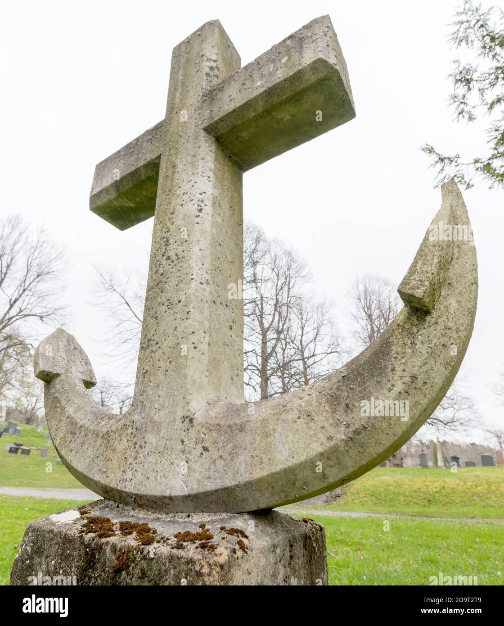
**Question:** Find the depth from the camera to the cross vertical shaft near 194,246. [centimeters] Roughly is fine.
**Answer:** 117

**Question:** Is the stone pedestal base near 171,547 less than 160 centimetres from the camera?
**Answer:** Yes.

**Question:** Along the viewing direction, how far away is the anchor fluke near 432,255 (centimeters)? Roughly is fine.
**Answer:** 84

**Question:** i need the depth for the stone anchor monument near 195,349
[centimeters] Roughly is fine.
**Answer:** 107

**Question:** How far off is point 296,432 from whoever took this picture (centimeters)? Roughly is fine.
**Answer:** 88

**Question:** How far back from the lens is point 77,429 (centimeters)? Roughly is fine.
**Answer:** 115

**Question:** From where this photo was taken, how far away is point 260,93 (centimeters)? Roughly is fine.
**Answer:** 124

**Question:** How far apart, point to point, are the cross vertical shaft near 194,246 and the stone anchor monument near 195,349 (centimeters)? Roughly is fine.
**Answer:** 25

